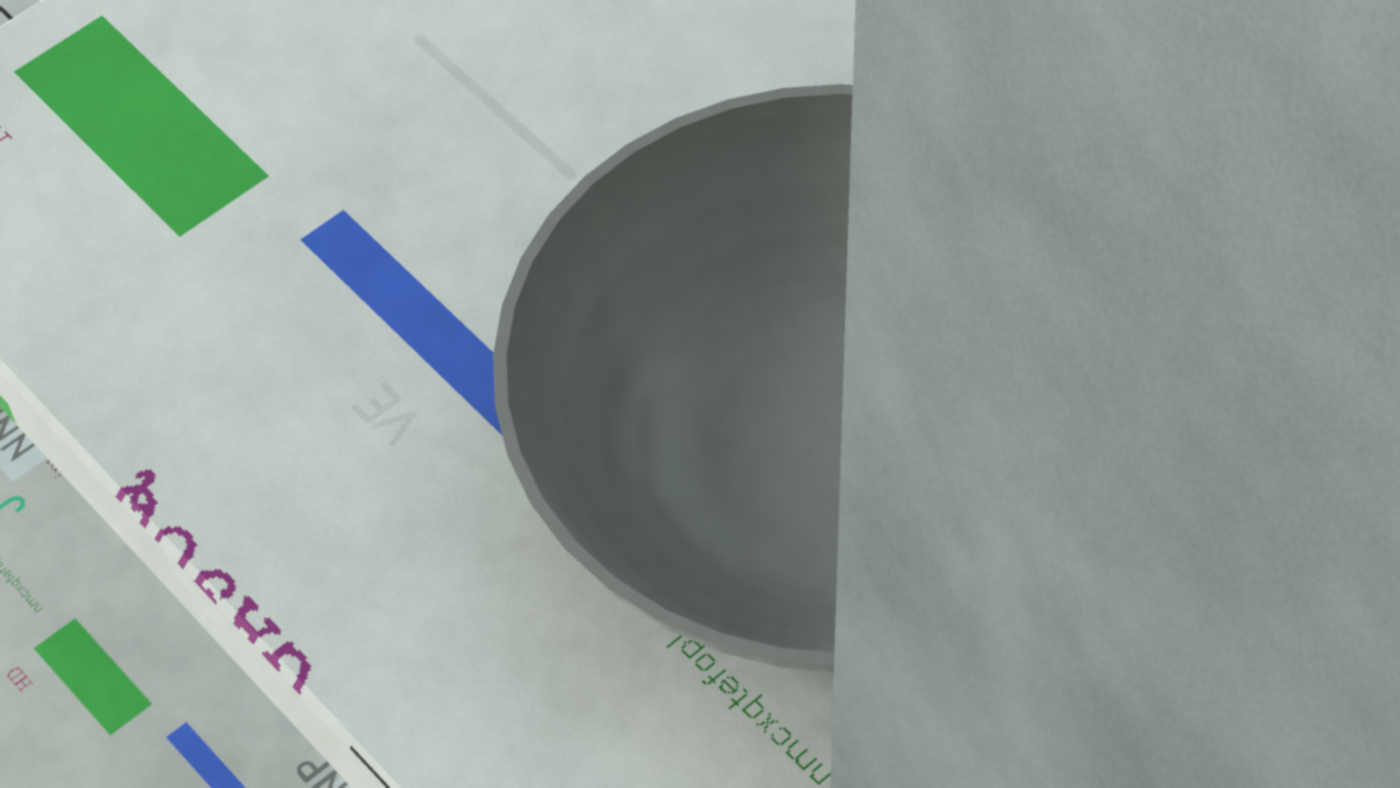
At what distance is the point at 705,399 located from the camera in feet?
2.311

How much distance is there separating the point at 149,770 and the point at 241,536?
2.184 ft

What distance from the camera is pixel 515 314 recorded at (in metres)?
0.677

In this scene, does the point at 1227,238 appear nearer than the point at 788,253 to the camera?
Yes

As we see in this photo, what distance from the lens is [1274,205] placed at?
0.337 meters

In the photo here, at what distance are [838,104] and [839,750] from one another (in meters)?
0.178

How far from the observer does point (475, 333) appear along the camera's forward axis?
72.1 cm

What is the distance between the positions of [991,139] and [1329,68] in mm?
89

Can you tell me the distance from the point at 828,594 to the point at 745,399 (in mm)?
56

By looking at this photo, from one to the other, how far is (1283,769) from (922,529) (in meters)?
0.101

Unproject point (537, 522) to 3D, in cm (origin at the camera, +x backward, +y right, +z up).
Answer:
(-69.2, -3.8, -3.0)

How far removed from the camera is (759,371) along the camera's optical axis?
0.709 metres

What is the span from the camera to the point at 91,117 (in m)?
0.761

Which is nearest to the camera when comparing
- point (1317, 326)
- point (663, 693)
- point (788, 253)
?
point (1317, 326)

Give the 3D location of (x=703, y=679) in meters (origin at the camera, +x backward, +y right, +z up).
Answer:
(-0.668, 0.001, -0.064)

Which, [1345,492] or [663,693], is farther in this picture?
[663,693]

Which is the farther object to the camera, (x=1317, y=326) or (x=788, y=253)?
(x=788, y=253)

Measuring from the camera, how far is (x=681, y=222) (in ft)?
2.343

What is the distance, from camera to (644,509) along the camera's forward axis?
26.90 inches

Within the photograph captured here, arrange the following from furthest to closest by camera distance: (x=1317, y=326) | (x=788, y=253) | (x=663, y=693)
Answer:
1. (x=788, y=253)
2. (x=663, y=693)
3. (x=1317, y=326)

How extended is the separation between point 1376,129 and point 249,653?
1.390 ft

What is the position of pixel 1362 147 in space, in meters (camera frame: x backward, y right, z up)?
(-0.314, 0.070, 0.026)

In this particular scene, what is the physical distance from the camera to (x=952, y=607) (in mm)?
500
